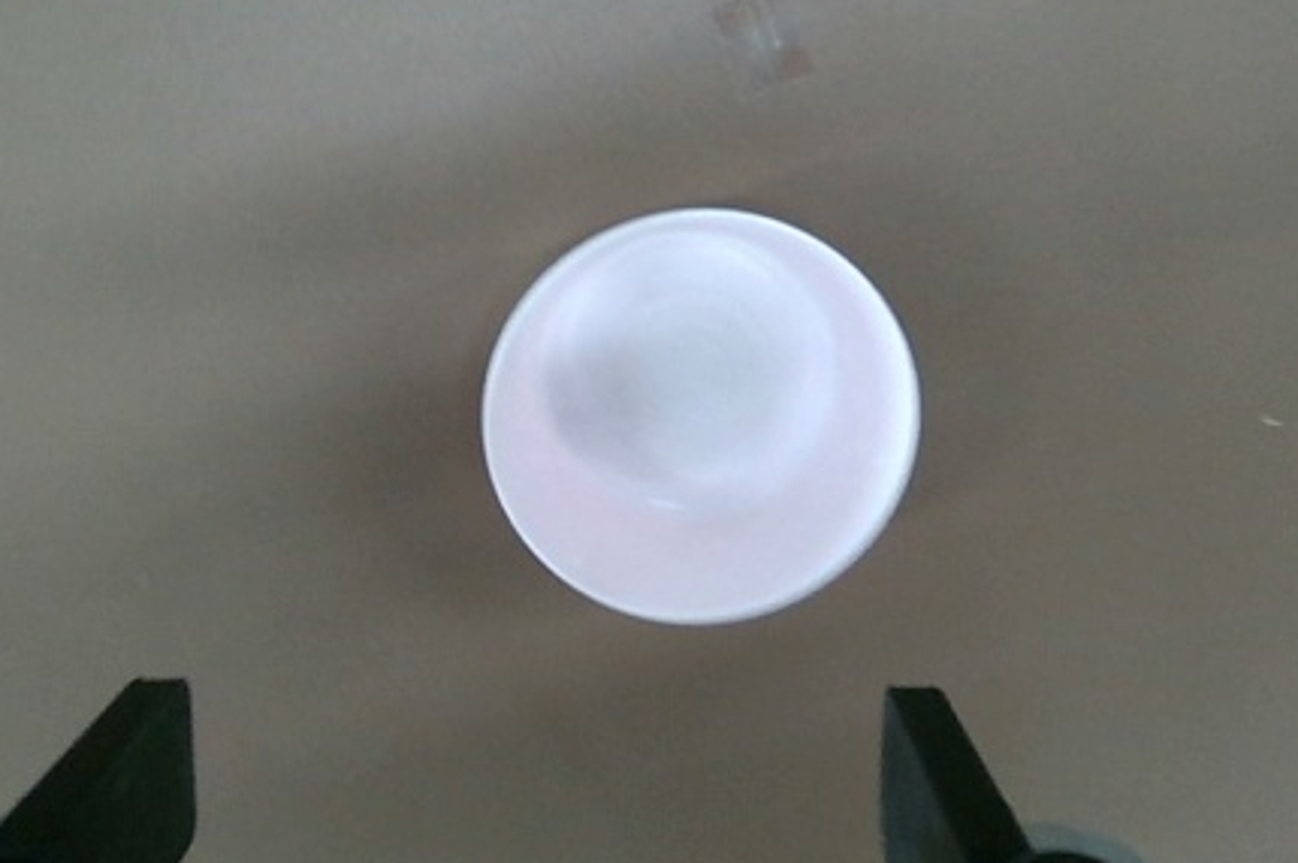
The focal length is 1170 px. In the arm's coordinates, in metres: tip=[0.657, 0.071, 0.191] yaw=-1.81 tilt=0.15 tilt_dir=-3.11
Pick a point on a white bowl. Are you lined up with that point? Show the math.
White bowl: pixel (704, 396)
Where the gripper would land: (555, 325)
Error right in the picture: about 0.045 m
Error up in the picture: about -0.026 m
Picture right, in the arm's axes = (cos(yaw), sin(yaw)) = (cos(-1.81), sin(-1.81)) = (-0.237, -0.972)
Picture up, in the arm's axes = (-sin(yaw), cos(yaw)) = (0.972, -0.237)
Move = error right * picture right + error up * picture up = 0.045 * (-0.237, -0.972) + (-0.026) * (0.972, -0.237) = (-0.036, -0.038) m
New position = tip + move = (0.657, 0.071) + (-0.036, -0.038) = (0.621, 0.033) m
Distance to move = sqrt((-0.036)^2 + (-0.038)^2) = 0.052 m
Lined up (within 0.02 m)? 0.052 >= 0.02, so no
